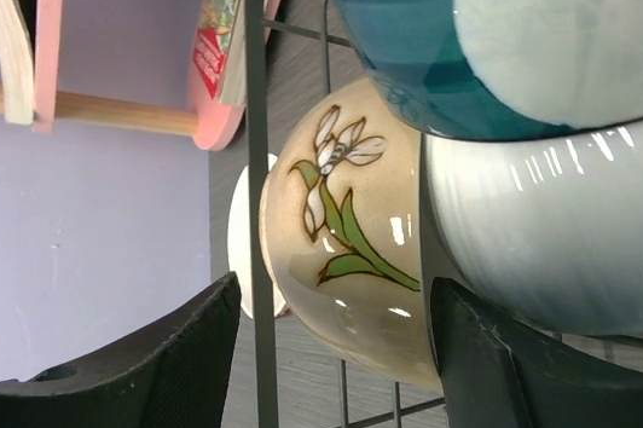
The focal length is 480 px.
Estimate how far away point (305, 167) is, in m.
0.141
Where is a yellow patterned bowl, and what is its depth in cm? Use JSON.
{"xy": [340, 207], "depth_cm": 12.8}
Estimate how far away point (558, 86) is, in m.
0.077
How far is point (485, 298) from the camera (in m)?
0.116
